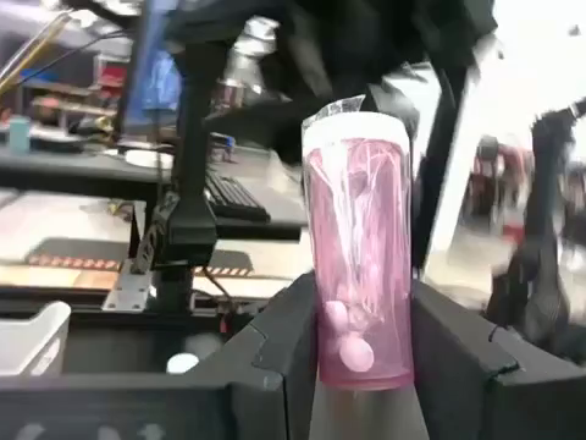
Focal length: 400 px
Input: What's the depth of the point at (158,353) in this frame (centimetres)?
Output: 48.5
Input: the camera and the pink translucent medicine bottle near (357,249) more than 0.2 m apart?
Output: no
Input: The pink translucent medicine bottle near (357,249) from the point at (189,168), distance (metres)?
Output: 0.449
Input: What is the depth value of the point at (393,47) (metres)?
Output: 0.193
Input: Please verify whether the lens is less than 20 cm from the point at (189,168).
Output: no
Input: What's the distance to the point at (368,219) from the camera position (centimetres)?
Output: 9.2
